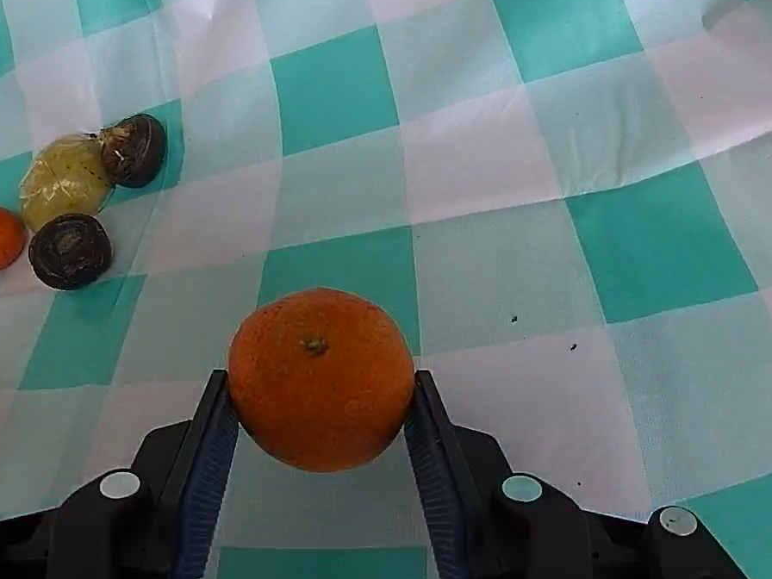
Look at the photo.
Would it be a mistake to describe the plastic-wrapped green fruit seen at <65, 180> as being to the left of the orange seen at <319, 367> in this photo?
A. yes B. no
Answer: B
Should a gripper that must stay clear of the plastic-wrapped green fruit seen at <65, 180> avoid moving left from the orange seen at <319, 367>, as seen by the camera?
A. no B. yes
Answer: B
If a lamp at the camera lit two equally pale objects, which would get less light, the orange seen at <319, 367> or the plastic-wrapped green fruit seen at <65, 180>?
A. the orange B. the plastic-wrapped green fruit
Answer: B
If the orange seen at <319, 367> and the plastic-wrapped green fruit seen at <65, 180> were slid sideways until both sat on one line of sight from the camera, which would be hidden behind the other, the plastic-wrapped green fruit seen at <65, 180> or the orange seen at <319, 367>?
A. the orange B. the plastic-wrapped green fruit
Answer: B
Suppose the gripper picks items starting from the bottom of the frame and working up. Which of the orange seen at <319, 367> or the dark brown fruit seen at <70, 250> does it pick second?
A. the orange B. the dark brown fruit
Answer: B
